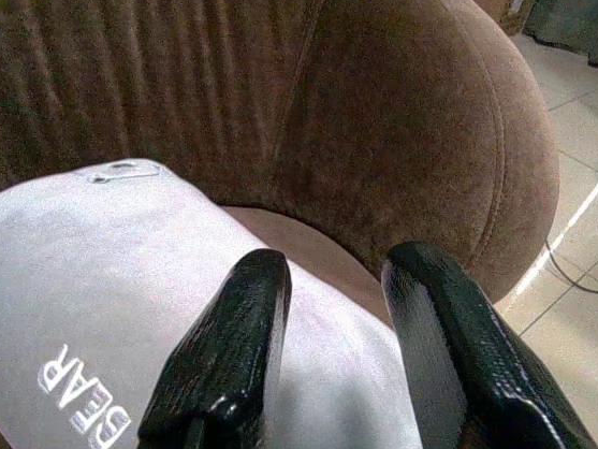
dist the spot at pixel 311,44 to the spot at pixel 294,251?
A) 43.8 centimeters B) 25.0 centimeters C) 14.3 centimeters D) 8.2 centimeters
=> B
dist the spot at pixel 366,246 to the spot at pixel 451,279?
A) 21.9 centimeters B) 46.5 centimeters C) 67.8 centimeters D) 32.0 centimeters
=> B
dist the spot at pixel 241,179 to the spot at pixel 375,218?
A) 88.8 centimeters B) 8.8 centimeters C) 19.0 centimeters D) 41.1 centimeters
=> C
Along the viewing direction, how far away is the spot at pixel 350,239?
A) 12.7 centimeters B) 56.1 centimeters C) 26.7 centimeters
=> B
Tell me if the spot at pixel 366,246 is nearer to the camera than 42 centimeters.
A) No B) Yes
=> A
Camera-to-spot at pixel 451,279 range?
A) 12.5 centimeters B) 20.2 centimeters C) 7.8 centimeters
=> C
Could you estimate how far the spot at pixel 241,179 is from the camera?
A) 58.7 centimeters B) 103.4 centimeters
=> A
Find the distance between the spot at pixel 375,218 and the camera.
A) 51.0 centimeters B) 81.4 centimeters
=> A
